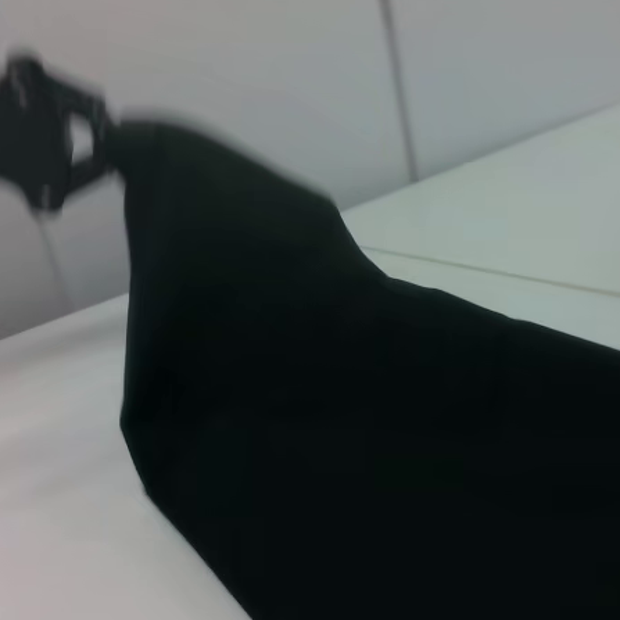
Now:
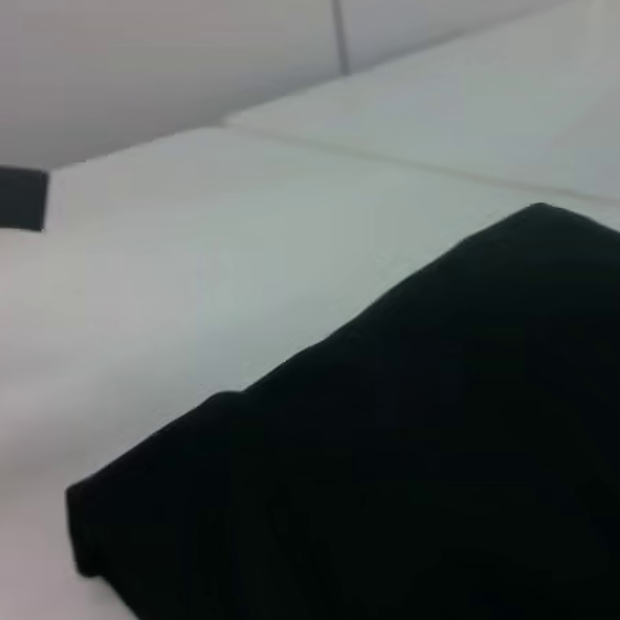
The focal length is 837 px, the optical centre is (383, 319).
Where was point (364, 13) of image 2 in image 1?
[430, 125]
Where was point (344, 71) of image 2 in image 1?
[413, 179]
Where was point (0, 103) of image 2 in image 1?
[103, 225]
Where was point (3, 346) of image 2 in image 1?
[115, 456]
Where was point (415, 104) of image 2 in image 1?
[481, 210]
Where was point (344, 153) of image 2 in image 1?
[416, 260]
